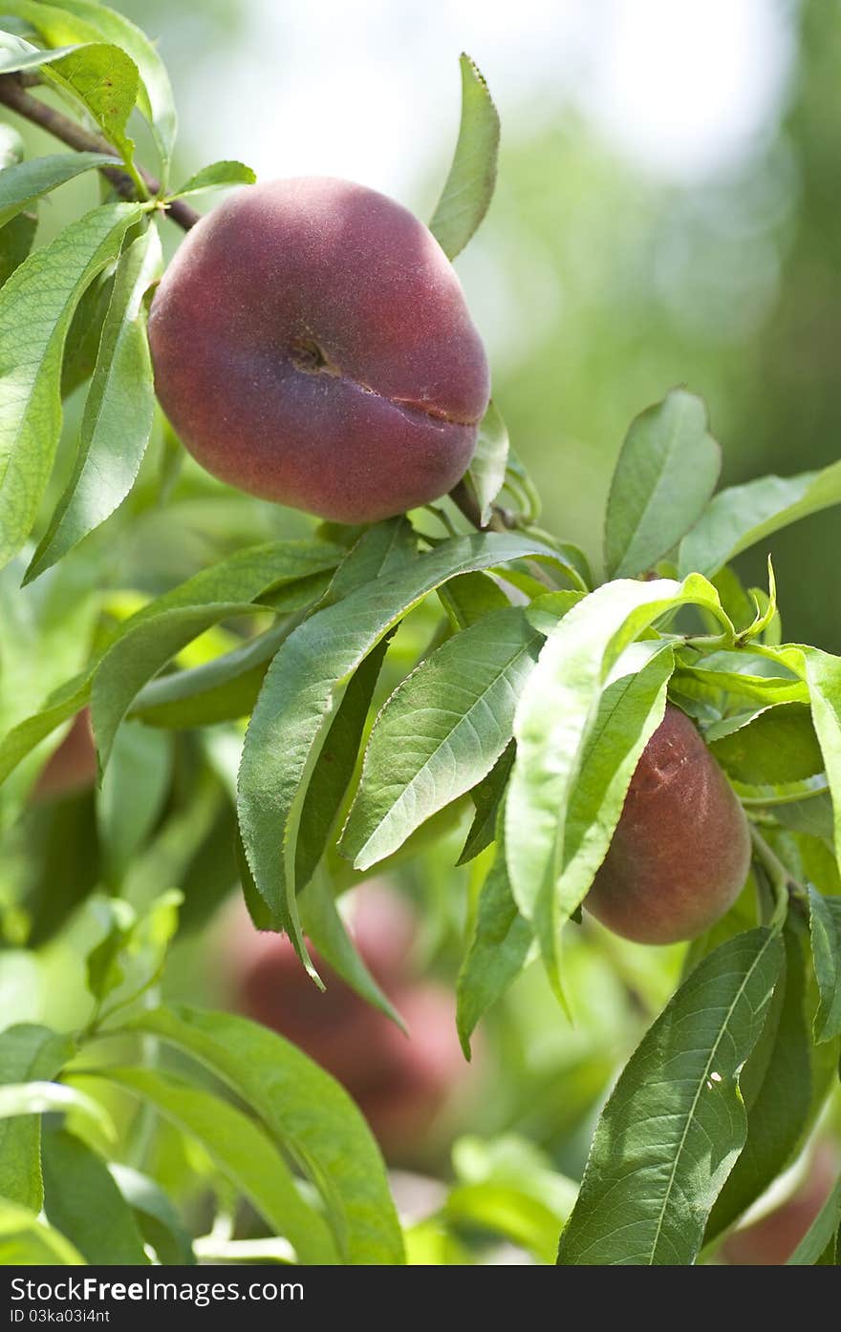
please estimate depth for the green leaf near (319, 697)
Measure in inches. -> Maybe 14.6 in.
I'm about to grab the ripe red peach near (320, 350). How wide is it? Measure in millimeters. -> Best guess: 70 mm.
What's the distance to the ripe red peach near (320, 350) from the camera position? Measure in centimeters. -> Roughly 40.0 cm.
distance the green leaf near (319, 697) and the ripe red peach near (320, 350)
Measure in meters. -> 0.073 m
